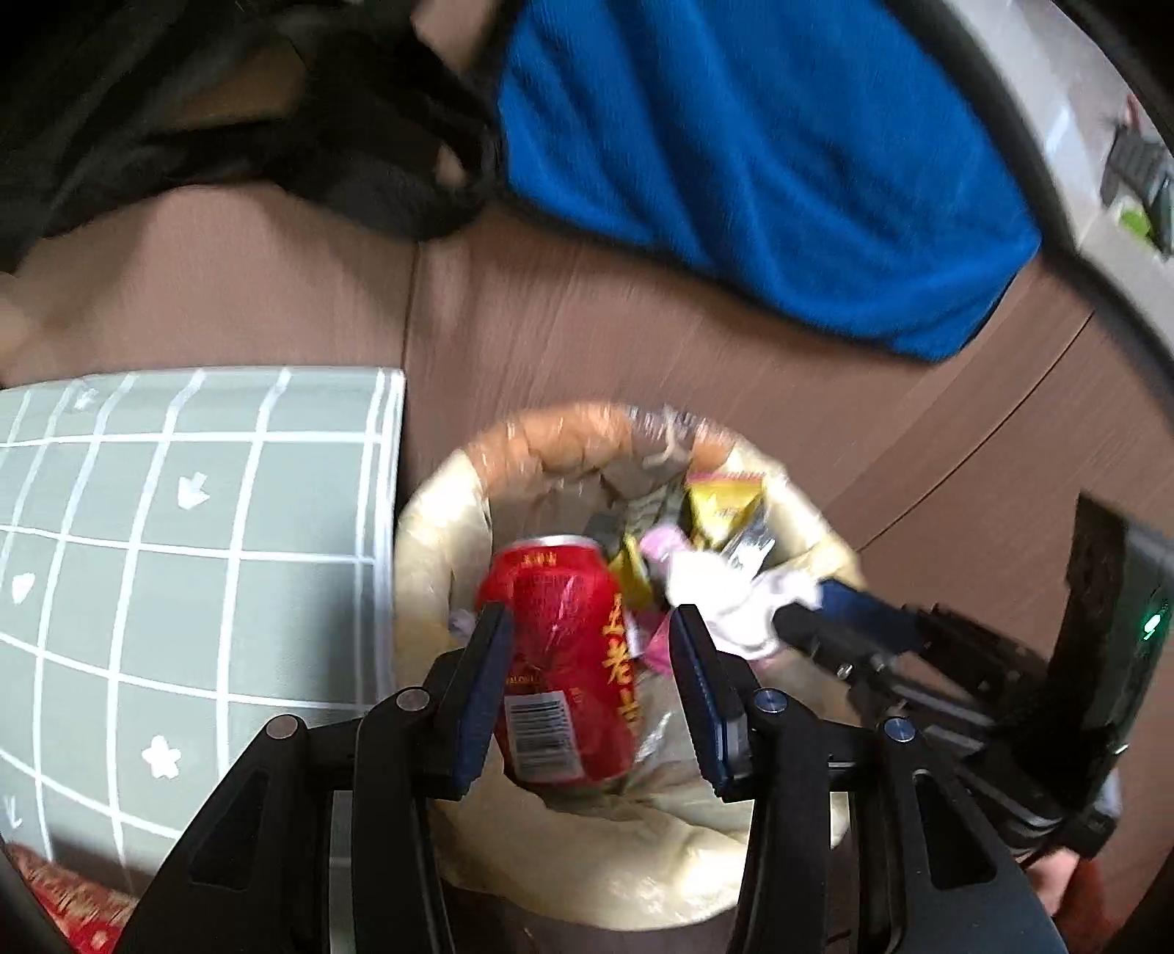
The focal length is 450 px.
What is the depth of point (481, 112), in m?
0.098
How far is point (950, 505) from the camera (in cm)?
31.1
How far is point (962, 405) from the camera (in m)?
0.292
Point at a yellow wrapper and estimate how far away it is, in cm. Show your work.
Location: (723, 501)
Edge pixels: (690, 512), (753, 512)
Size in the image = 753 - 690 = 63 px
Physical size ≈ 3.5 cm
Depth = focal length · physical size / size in the image = 450 · 3.5 / 63 = 25.0 cm
